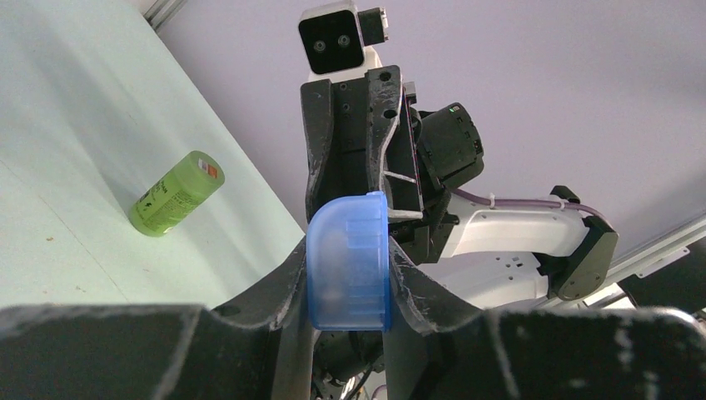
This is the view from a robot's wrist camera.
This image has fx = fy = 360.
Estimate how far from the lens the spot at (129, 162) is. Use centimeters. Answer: About 45.9 centimeters.
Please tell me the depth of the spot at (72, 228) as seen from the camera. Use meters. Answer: I'd estimate 0.342 meters.
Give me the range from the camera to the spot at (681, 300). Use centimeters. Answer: The spot at (681, 300) sits about 73.6 centimeters away.
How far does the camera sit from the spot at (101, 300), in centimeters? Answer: Around 32.5 centimeters.
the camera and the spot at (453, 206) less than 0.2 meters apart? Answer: No
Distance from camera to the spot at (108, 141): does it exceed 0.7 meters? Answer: No
